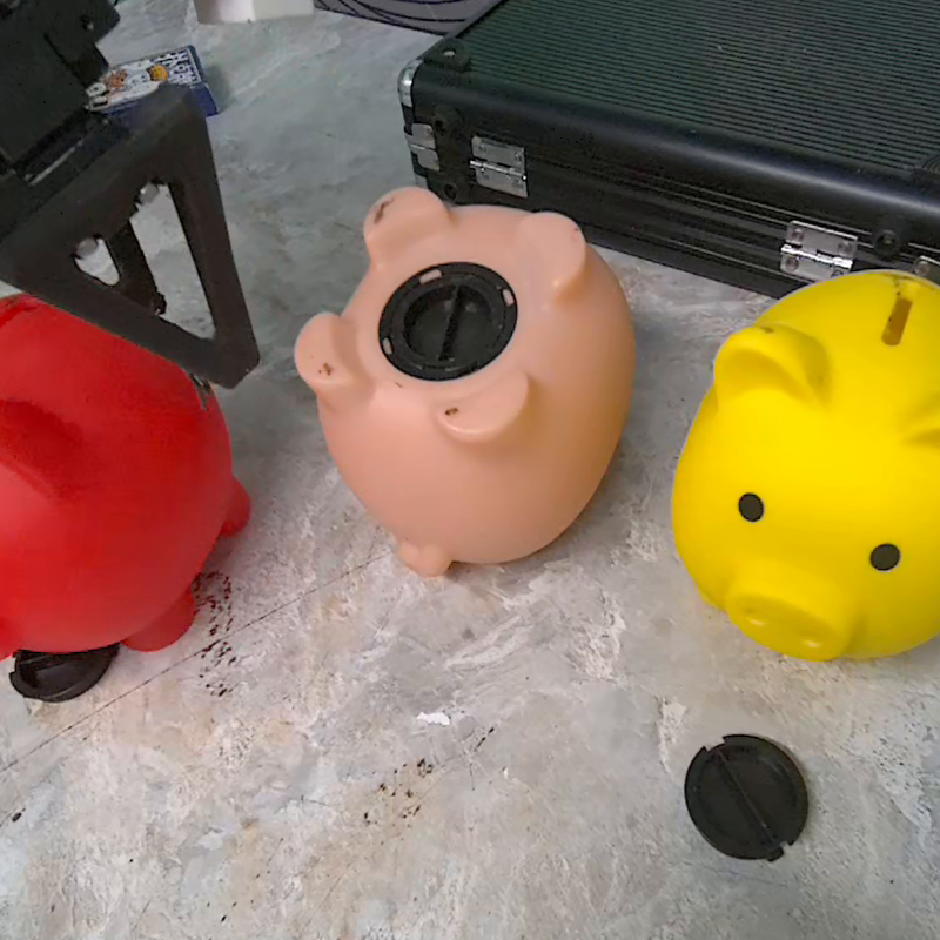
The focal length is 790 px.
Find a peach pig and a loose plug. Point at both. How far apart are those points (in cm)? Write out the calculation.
Peach pig: pixel (488, 455), depth ≈ 23.8 cm
Loose plug: pixel (746, 796), depth ≈ 25.2 cm
Gap across the image ≈ 12.8 cm
Depth gap = 25.2 − 23.8 = 1.4 cm
Straight-line distance = √(gap across the image² + depth gap²) = √(12.8² + 1.4²) = 12.9 cm
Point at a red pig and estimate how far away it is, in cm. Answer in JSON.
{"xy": [24, 467], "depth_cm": 23.1}
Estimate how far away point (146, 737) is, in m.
0.28
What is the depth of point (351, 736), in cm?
27.5
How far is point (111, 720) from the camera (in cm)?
28.3
